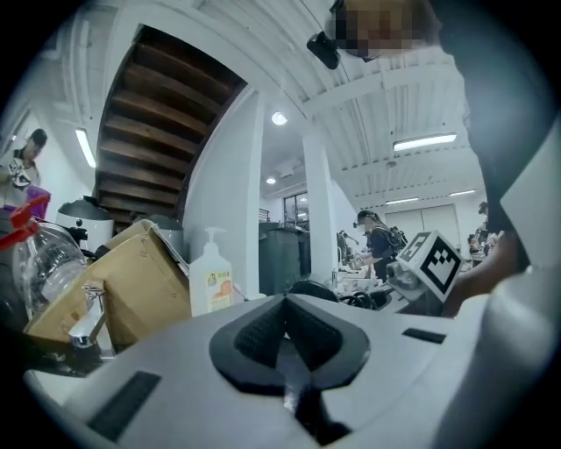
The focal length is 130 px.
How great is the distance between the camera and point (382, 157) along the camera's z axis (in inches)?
85.72

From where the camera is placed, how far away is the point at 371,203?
3830mm

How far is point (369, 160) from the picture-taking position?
2355 mm

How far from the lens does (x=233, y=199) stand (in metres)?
0.89

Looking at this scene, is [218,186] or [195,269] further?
[218,186]

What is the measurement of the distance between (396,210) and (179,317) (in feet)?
18.66

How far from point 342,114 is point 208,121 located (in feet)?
5.73

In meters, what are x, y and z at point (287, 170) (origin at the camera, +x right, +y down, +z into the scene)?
(0.255, -2.744, 6.261)

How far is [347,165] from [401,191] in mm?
2408

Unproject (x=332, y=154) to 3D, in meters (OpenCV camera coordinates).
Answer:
(0.933, -1.311, 2.179)

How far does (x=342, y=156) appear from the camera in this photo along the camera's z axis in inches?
92.09

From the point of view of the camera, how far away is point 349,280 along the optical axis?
113.9 cm

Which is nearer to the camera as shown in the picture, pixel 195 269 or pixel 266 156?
pixel 195 269

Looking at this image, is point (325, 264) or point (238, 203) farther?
point (325, 264)

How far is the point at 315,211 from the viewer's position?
142.7 centimetres

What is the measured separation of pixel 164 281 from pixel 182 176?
1881mm

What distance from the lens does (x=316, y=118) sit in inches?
60.88
